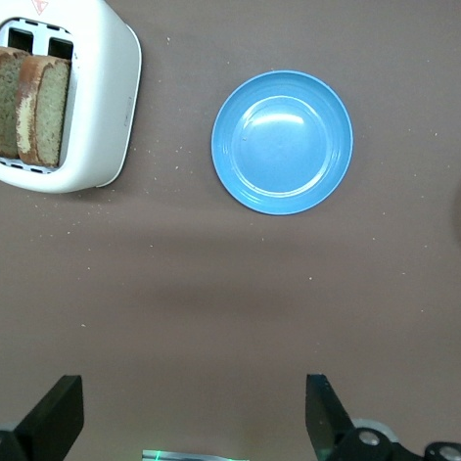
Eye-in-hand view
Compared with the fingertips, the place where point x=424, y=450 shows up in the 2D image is lower.
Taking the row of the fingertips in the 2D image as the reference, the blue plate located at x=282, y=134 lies above it.
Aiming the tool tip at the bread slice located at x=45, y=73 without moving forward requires 6 inches left and 8 inches up.
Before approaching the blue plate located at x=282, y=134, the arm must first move 4 inches right and 7 inches up.
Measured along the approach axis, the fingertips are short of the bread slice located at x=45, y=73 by 8 inches.
